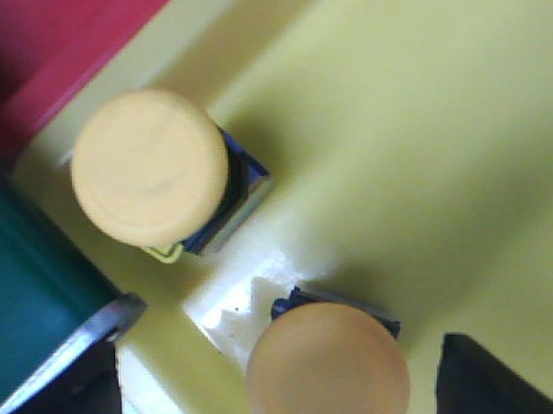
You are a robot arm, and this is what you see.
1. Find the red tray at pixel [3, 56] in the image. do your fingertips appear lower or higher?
lower
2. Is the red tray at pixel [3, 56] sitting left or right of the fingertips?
left
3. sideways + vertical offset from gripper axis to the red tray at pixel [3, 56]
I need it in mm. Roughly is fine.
left by 108; up by 48
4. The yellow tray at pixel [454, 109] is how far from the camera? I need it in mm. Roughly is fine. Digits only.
212
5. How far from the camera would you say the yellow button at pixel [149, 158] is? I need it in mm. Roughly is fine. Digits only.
146
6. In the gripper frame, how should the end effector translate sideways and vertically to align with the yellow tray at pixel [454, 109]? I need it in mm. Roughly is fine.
right by 58; up by 33
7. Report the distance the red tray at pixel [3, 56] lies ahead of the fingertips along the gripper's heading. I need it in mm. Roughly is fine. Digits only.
138
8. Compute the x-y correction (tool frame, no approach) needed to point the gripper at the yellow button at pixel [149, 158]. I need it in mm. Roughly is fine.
left by 34; up by 34
